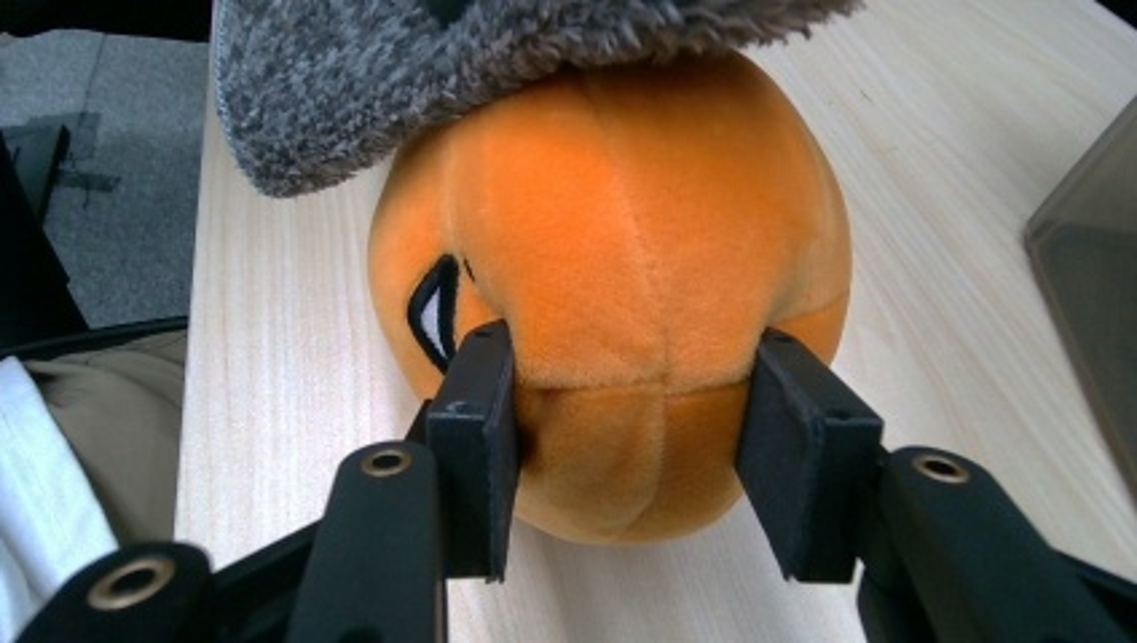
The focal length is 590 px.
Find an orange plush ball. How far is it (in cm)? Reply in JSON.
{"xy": [612, 215], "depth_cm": 8.1}
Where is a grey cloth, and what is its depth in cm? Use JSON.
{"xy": [344, 73], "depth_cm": 11.4}
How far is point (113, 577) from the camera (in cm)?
5.2
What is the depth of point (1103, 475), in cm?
21.0
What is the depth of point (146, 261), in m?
1.020
